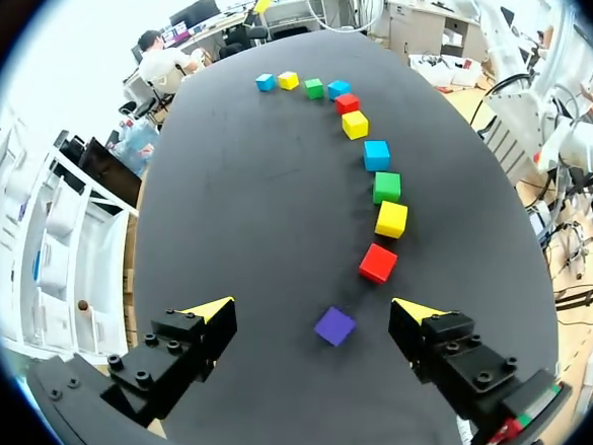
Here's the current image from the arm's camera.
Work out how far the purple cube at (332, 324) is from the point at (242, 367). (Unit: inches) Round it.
around 5 inches
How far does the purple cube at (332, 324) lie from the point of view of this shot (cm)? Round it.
around 19 centimetres
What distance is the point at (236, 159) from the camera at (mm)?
around 343 millimetres
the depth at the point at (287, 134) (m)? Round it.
around 0.34 metres
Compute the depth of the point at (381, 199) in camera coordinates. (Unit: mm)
around 245 millimetres
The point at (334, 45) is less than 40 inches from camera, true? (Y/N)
Y
